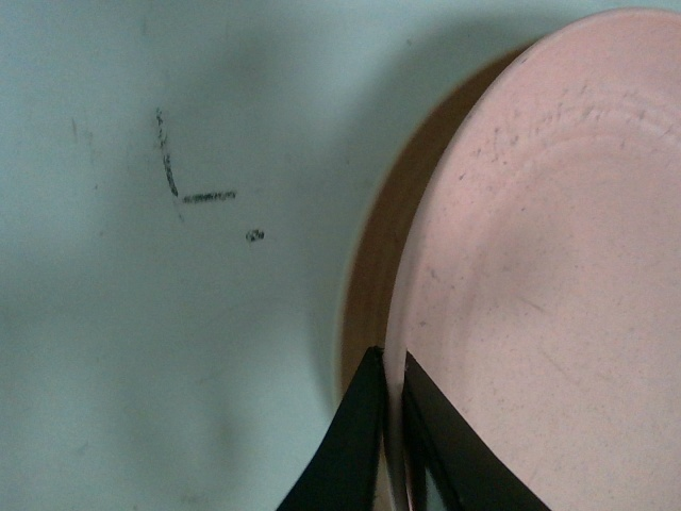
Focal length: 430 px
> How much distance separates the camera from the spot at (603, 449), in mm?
143 millimetres
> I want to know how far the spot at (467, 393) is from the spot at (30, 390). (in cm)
12.3 centimetres
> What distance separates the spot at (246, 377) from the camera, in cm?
13.1 centimetres
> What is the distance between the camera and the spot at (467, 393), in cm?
12.5 centimetres
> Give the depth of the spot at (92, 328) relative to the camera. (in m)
0.120 metres
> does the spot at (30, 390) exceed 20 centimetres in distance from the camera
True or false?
false
